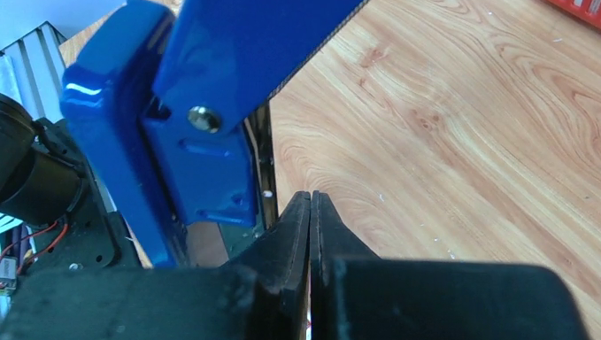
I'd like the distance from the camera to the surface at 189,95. Roughly 7.4 centimeters
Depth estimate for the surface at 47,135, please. Roughly 40.9 centimeters
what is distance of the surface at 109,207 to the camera Roughly 36.8 centimeters
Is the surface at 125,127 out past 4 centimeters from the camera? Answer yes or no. Yes
